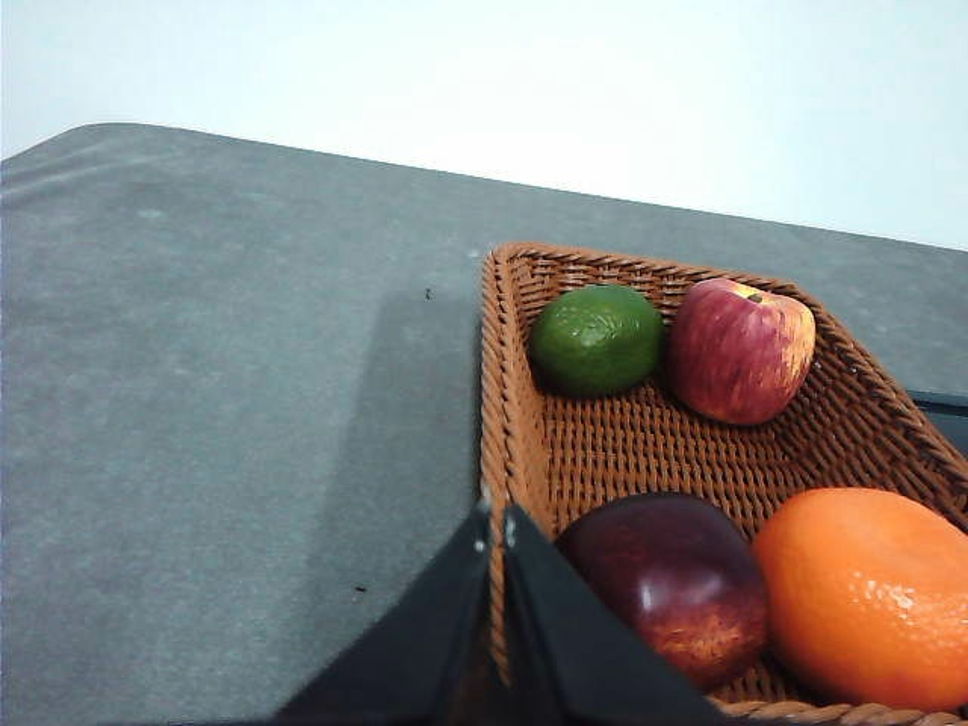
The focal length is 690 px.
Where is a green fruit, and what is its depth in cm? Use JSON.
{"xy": [596, 342], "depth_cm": 33.6}
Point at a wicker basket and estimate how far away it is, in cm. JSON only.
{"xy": [515, 409], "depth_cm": 25.6}
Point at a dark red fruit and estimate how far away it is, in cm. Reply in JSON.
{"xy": [673, 584], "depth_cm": 19.4}
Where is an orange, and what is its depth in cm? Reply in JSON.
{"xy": [870, 596], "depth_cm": 20.4}
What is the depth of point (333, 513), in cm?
28.6
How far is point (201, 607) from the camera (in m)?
0.239
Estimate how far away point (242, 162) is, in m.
0.641
